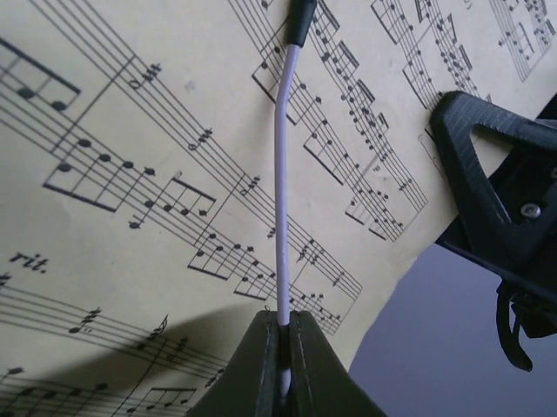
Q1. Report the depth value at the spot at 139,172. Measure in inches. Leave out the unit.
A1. 2.7

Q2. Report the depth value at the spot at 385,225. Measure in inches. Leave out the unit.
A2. 5.1

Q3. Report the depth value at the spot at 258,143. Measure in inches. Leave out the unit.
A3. 3.3

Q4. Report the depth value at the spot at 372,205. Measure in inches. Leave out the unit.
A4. 4.8

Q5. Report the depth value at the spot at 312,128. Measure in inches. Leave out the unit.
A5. 3.7

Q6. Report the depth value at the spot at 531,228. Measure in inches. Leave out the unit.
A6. 5.6

